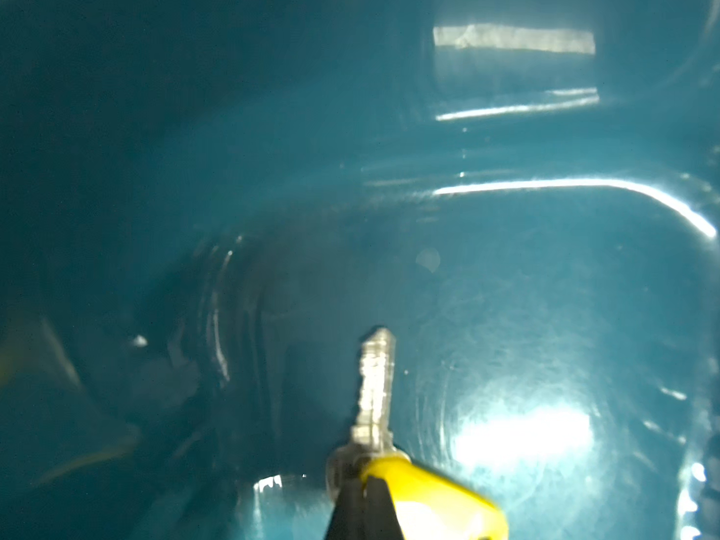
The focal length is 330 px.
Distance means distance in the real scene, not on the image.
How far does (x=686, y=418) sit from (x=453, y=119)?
9.8cm

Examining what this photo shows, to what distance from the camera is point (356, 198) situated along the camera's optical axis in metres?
0.084

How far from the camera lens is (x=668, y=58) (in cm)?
7.1

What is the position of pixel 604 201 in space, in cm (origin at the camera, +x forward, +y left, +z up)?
(8.1, -5.8, 1.5)

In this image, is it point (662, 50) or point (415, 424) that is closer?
point (662, 50)

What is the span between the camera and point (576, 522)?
3.69 inches

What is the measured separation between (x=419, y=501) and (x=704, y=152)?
4.13 inches

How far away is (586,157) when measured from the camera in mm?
80

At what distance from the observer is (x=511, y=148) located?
8.0 cm

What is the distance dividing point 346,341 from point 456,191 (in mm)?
46

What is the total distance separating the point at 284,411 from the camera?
93mm

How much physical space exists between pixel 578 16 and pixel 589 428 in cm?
9.3

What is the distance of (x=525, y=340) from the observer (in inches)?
3.46

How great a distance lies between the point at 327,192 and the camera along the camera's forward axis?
84 millimetres

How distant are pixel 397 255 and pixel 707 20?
7.2 centimetres

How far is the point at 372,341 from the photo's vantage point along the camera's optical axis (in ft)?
0.294

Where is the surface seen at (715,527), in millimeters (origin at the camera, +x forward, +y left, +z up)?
(92, -104, -70)

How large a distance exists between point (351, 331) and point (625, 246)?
7.1 centimetres

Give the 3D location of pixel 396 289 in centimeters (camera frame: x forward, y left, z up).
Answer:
(8.7, -1.0, -0.5)
